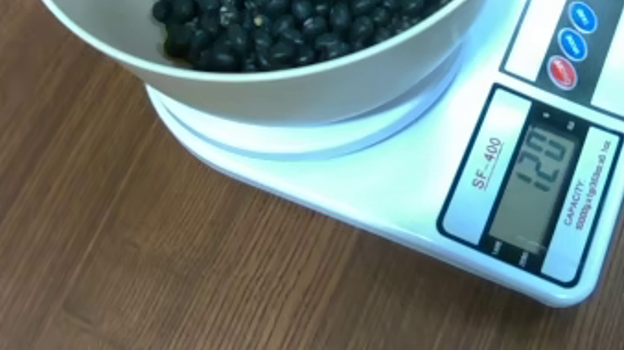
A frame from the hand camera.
Prompt: Give the depth of the spot at column 265, row 83 relative to the camera. Report lengths in inches. A rough figure will do. Format: JSON
Response: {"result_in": 6}

Prompt: Which lies at the greater depth: the spot at column 140, row 271 or the spot at column 299, row 83? Format: JSON
Response: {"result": "spot at column 140, row 271"}

Prompt: For this image, is the camera closer to the spot at column 525, row 24 or not, when compared with the spot at column 54, row 150? Format: JSON
Response: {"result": true}

Prompt: i need the depth for the spot at column 207, row 317
Report lengths in inches. A rough figure will do. Format: JSON
Response: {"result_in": 10}

Prompt: What's the camera depth reading for the spot at column 485, row 39? Report lengths in inches. A rough figure will do. Format: JSON
Response: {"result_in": 10}

